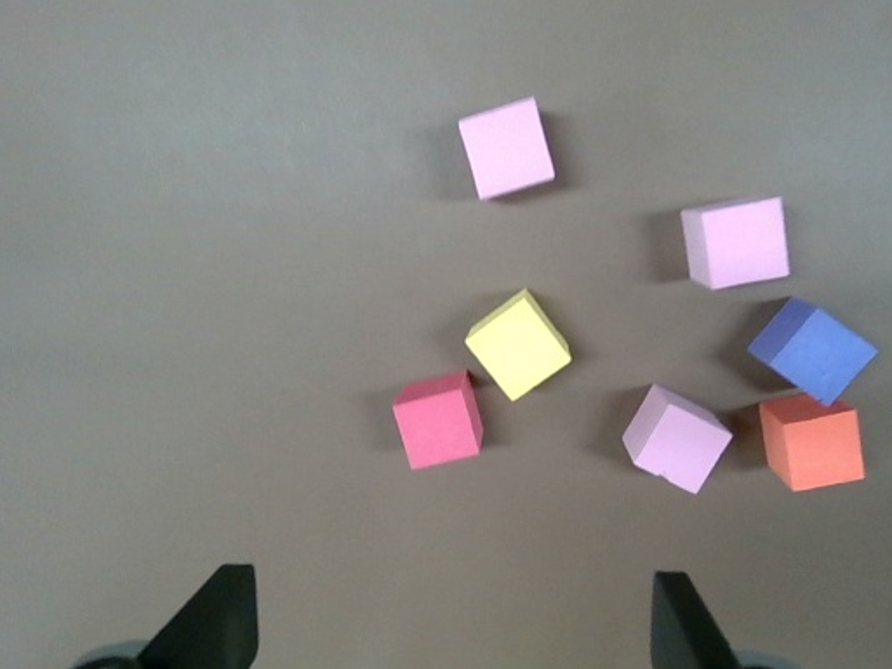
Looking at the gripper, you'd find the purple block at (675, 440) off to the right in this shot.
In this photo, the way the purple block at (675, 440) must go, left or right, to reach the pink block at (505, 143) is left.
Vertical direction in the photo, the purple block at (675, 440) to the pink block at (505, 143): up.
